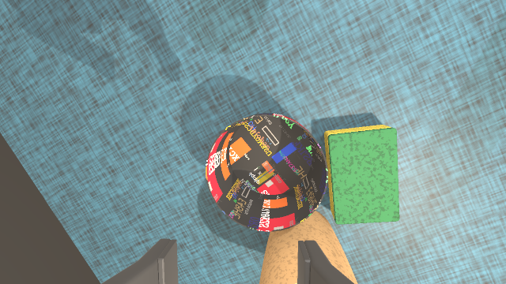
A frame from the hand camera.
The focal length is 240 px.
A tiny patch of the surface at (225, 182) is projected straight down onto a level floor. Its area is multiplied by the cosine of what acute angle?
86°
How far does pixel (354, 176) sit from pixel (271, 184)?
10.2 cm
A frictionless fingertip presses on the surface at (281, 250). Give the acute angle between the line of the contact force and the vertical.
89°
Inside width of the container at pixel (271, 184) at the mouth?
11.6 cm
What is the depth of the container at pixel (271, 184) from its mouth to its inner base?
7.8 cm
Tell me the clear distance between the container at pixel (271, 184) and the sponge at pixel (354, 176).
1.4 cm
